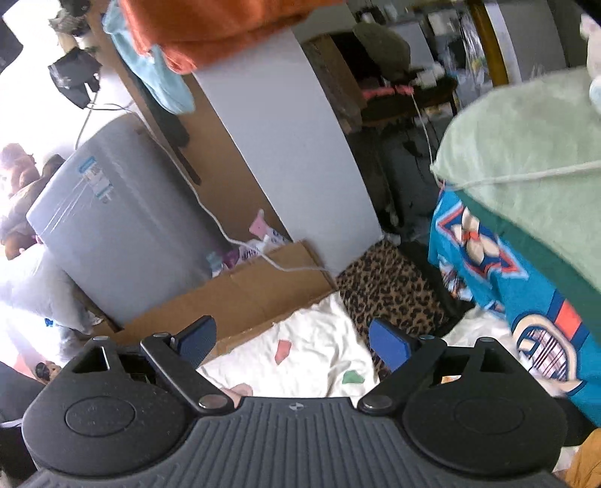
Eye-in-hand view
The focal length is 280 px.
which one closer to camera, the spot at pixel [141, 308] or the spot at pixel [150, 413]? spot at pixel [150, 413]
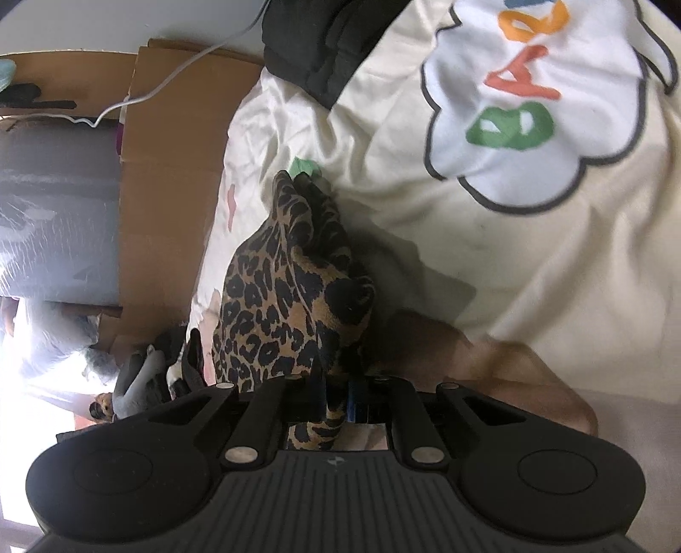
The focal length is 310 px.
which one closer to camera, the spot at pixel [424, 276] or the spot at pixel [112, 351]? spot at pixel [424, 276]
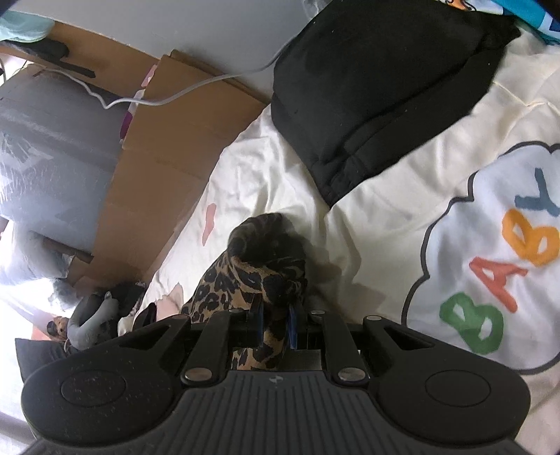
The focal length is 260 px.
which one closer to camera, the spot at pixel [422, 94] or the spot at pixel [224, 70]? spot at pixel [422, 94]
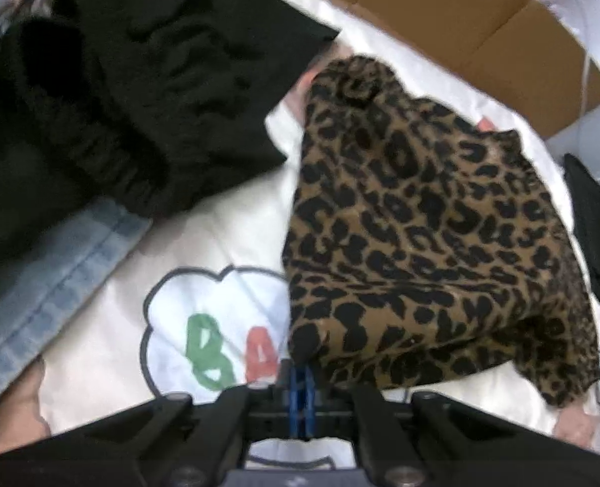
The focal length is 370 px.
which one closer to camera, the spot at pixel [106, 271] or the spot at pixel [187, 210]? spot at pixel [106, 271]
